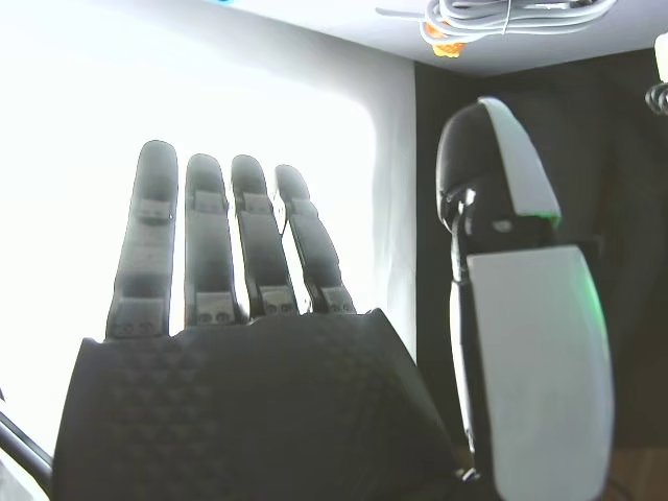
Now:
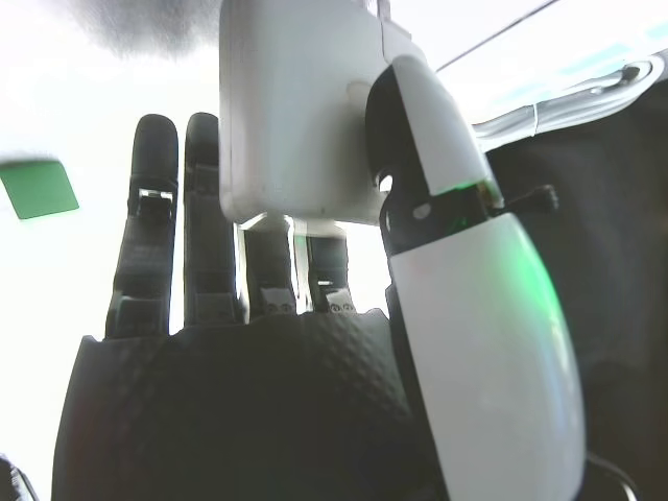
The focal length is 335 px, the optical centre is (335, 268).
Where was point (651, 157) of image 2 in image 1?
[604, 124]
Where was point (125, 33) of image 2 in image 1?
out of view
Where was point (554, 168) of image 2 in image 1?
[520, 117]
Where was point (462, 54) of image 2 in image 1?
out of view
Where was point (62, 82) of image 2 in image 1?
out of view
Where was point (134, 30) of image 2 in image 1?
out of view
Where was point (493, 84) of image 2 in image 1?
out of view
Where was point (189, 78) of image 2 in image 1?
out of view
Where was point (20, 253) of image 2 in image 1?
out of view
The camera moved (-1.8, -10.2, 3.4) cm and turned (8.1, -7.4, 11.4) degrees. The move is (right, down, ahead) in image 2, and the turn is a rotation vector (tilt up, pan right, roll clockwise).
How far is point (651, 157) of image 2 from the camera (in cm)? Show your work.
Match in image 1: (604, 124)
Lens distortion: too large to triangulate
Estimated depth ≈ 54.3 cm
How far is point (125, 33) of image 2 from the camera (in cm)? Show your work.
Match in image 1: out of view, so can't triangulate
Estimated depth ≈ 14.1 cm
